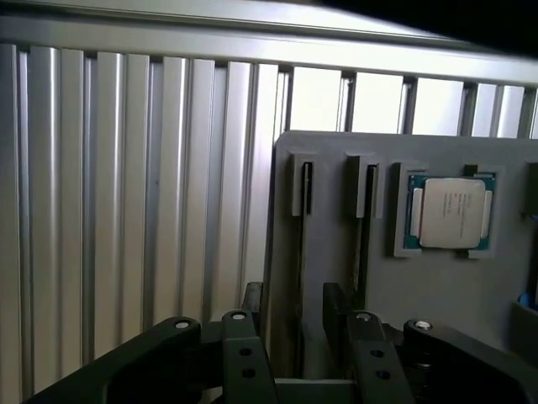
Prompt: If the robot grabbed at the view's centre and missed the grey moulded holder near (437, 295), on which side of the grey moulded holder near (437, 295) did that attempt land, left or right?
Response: left

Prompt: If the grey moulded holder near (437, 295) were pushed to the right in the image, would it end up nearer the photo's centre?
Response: no

